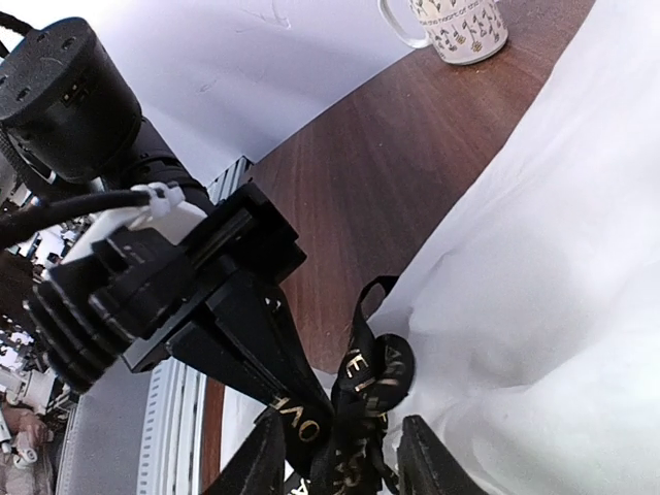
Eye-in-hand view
Q1. Along the gripper's pointing direction, would the mug seen at (459,25) lie beyond a 20 in advance? True or false?
A1. False

Q2. How far apart sideways are the gripper tips and the mug seen at (459,25), and in what direction? Report lengths in inches. Just the number. Use signs: + is right.
A2. 4.8

Q3. Gripper frame: the mug seen at (459,25)'s up/down offset from the tool axis? Report lengths in inches. Just the number. Use signs: + is up.
A3. 6.8

